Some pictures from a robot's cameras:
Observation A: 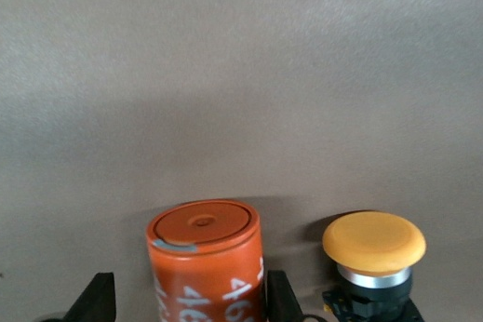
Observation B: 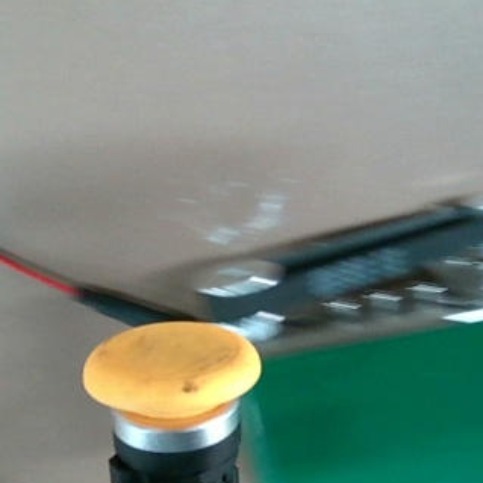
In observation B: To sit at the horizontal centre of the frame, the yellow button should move right.
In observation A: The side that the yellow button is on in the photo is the right.
